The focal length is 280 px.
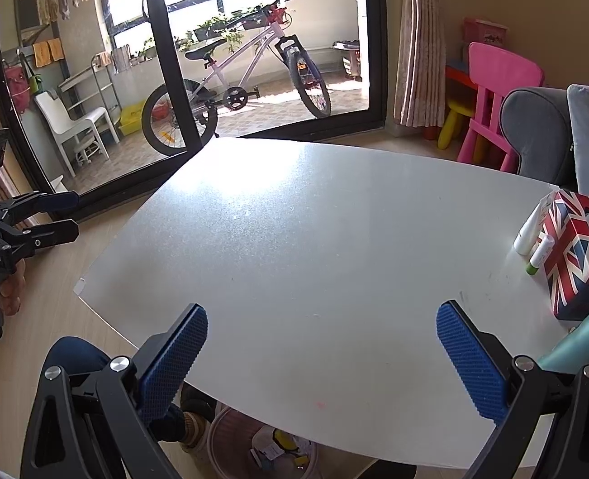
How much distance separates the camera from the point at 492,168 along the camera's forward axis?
1.138 m

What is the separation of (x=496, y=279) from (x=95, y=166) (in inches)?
109.45

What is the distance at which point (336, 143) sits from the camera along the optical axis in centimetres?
150.7

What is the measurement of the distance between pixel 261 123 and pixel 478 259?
176.7 cm

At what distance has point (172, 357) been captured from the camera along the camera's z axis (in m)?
0.084

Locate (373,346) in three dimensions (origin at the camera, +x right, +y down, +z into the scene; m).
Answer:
(0.085, 0.120, 0.285)

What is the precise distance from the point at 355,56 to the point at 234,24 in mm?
1244

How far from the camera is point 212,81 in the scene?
141.3 cm

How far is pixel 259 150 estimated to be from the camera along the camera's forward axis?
632 millimetres

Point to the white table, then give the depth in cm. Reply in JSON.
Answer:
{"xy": [320, 251], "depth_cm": 39.2}

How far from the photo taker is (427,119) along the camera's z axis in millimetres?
1240

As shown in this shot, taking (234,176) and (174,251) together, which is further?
(234,176)

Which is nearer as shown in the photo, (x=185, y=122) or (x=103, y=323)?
(x=103, y=323)

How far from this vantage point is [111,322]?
0.358m

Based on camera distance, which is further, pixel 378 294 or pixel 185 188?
pixel 185 188

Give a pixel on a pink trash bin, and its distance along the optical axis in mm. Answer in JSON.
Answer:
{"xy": [262, 455], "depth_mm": 538}

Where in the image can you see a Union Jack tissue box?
(585, 256)

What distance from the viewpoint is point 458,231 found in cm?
37.2

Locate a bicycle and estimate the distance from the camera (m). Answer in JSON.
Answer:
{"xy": [235, 84], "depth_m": 1.477}

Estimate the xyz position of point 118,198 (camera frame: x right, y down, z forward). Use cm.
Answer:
(-106.9, -23.1, 142.9)

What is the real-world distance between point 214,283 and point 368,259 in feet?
0.714
